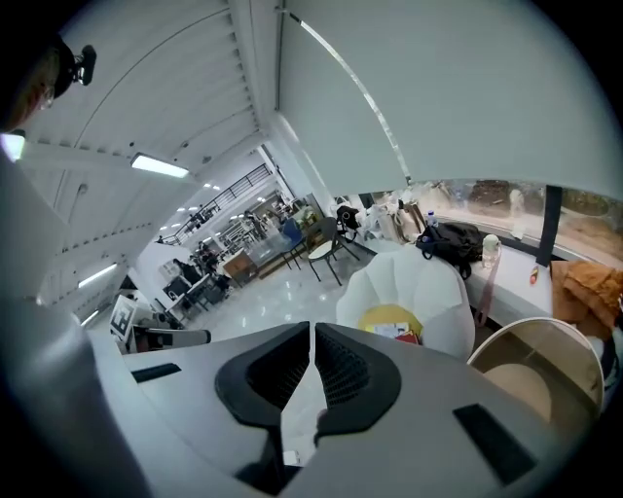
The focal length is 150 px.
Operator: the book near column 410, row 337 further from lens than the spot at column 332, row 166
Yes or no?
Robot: No.
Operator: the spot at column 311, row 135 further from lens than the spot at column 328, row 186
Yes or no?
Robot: No.
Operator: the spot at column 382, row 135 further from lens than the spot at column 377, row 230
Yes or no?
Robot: No.
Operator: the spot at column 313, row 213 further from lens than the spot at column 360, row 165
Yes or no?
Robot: Yes.
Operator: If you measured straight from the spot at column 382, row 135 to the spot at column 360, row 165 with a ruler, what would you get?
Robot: ~0.45 m.
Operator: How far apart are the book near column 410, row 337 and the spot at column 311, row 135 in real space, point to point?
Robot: ~2.32 m.
